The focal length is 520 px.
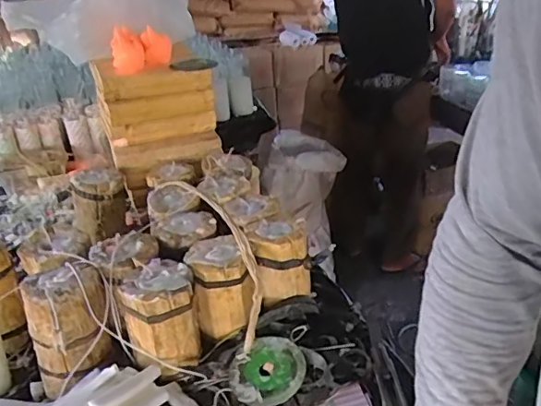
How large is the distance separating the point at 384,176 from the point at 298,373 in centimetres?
156.9

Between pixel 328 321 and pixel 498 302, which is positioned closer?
pixel 498 302

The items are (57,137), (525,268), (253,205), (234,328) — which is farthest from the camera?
(57,137)

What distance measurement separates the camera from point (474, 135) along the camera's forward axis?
1.298ft

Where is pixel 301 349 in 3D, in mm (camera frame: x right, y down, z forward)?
(39, 184, 656)

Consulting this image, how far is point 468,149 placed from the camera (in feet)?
1.319

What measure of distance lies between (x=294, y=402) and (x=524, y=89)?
0.459m

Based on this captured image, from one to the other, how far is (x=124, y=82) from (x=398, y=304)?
4.125 ft

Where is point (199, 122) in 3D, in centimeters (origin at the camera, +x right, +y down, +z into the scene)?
(-13.8, -15.7, 102.0)

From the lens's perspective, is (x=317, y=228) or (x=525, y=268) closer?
(x=525, y=268)

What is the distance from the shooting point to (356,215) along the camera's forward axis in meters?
2.168

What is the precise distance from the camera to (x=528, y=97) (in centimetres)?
29.3

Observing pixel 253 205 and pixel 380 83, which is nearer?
pixel 253 205

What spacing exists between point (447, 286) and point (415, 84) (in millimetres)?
1497

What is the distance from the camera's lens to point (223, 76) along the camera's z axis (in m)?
1.591

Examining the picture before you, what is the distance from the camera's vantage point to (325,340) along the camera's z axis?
2.231ft

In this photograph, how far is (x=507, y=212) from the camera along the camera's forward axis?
37.1cm

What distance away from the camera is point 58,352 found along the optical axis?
62.5 cm

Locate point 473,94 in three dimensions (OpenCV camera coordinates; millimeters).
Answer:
(676, -362, 1744)

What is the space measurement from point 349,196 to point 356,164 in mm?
132

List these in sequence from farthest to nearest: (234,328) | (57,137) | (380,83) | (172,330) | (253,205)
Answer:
(380,83), (57,137), (253,205), (234,328), (172,330)

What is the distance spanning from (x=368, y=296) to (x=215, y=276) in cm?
130.7

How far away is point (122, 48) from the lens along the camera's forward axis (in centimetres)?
95.5
